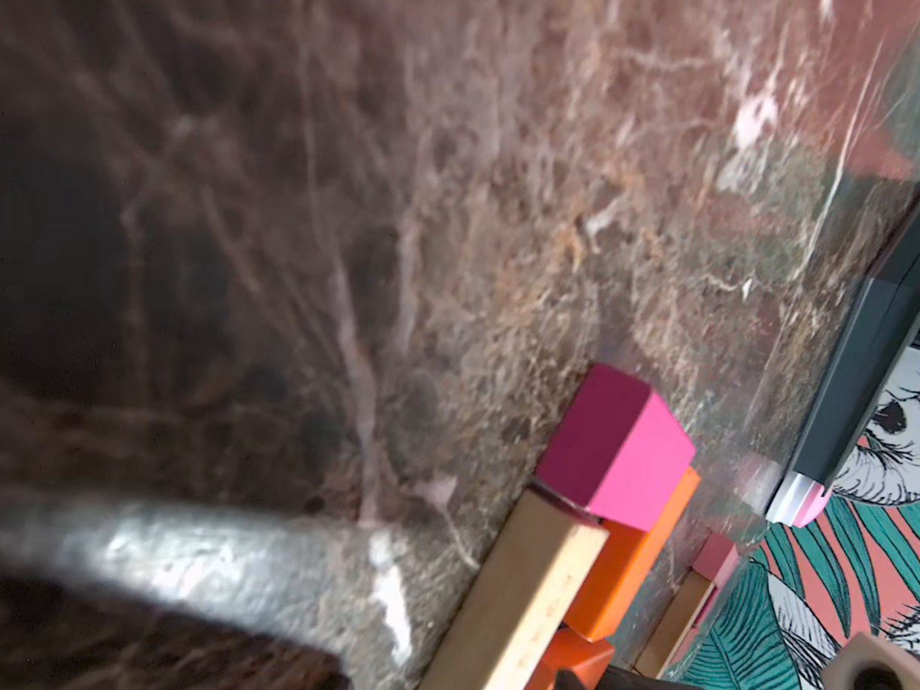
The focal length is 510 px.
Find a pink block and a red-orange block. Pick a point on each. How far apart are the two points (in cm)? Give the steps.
Pink block: pixel (616, 456), depth ≈ 10.6 cm
Red-orange block: pixel (576, 654), depth ≈ 15.8 cm
Offset across the image ≈ 6.3 cm
Depth offset = 15.8 − 10.6 = 5.2 cm
Distance = √(offset across the image² + depth offset²) = √(6.3² + 5.2²) = 8.2 cm
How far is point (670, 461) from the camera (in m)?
0.136
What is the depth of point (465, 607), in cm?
11.7
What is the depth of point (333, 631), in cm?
8.7
